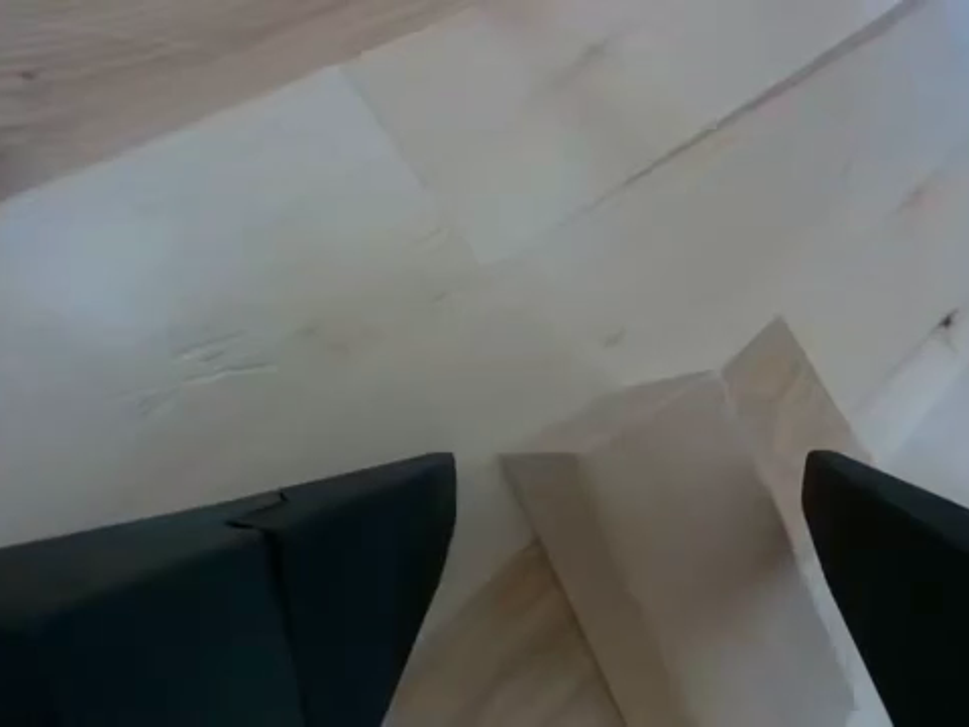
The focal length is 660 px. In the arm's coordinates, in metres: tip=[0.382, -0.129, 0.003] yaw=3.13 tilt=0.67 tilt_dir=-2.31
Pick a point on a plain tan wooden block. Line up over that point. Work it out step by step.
Plain tan wooden block: pixel (687, 546)
Going straight down, the gripper lands at: (622, 483)
Offset right in the picture ≈ 0.005 m
Offset up in the picture ≈ -0.010 m
Picture right, in the arm's axes = (cos(yaw), sin(yaw)) = (cos(3.13), sin(3.13)) = (-1.000, 0.012)
Picture up, in the arm's axes = (-sin(yaw), cos(yaw)) = (-0.012, -1.000)
Move = offset right × picture right + offset up × picture up = 0.005 × (-1.000, 0.012) + (-0.010) × (-0.012, -1.000) = (-0.005, 0.010) m
Target = tip + move = (0.382, -0.129) + (-0.005, 0.010) = (0.377, -0.119) m
Length of the move = √((-0.005)² + 0.010²) = 0.011 m
Lined up before the move (within 0.02 m)? 0.011 < 0.02, so yes
